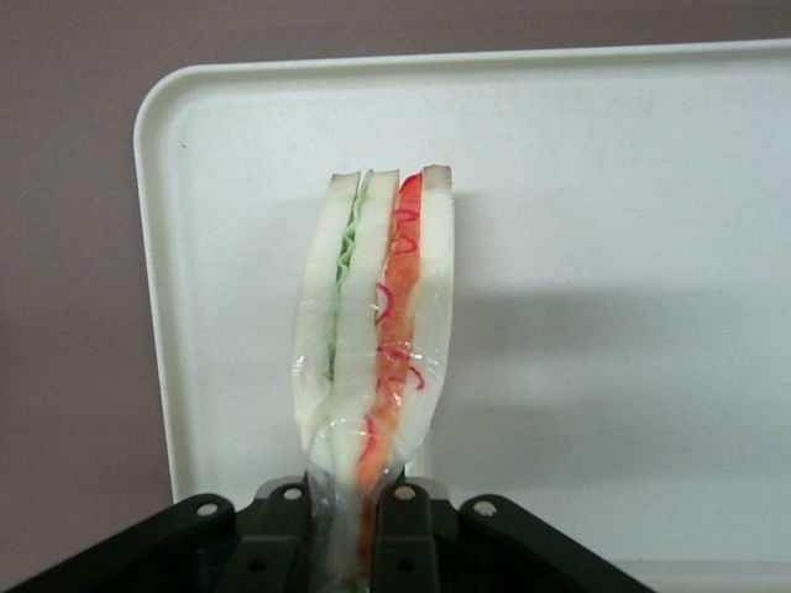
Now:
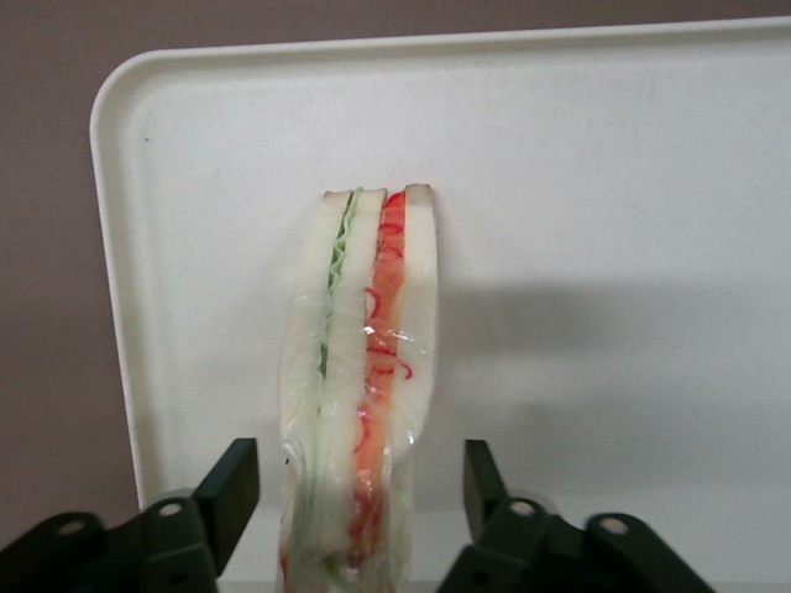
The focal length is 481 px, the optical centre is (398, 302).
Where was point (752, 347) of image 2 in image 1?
[741, 342]
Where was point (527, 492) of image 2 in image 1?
[531, 475]
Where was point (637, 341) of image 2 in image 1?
[634, 335]
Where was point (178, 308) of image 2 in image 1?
[210, 302]
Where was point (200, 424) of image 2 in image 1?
[229, 410]
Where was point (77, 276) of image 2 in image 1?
[116, 271]
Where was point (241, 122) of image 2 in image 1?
[271, 131]
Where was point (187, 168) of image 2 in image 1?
[220, 173]
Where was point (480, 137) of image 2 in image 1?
[491, 146]
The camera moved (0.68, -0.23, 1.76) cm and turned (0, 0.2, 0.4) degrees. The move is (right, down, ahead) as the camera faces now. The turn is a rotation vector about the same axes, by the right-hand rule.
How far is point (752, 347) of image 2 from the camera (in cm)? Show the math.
In image 1: (741, 342)
Lens distortion: small
Without the rotation = (741, 342) rotated by (0, -0.2, -0.4) degrees = (739, 340)
Shift in x = 739 - 752 = -13 px
Pixels from centre = 739 - 398 = 341 px
Depth = (focal length * move right - pixels from centre * move ahead) / shift = (481 * 0.68 - 341 * 1.76) / (-13) = (327.08 - 600.16) / (-13) = -273.08 / (-13) = 21.0 cm
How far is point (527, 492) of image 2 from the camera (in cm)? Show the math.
In image 1: (531, 475)
Lens distortion: small
Without the rotation = (531, 475) rotated by (0, -0.2, -0.4) degrees = (530, 474)
Shift in y = 474 - 492 = -18 px
Pixels from centre = 474 - 302 = 172 px
Depth = (focal length * move down - pixels from centre * move ahead) / shift = (481 * (-0.23) - 172 * 1.76) / (-18) = (-110.63 - 302.72) / (-18) = -413.35 / (-18) = 23.0 cm
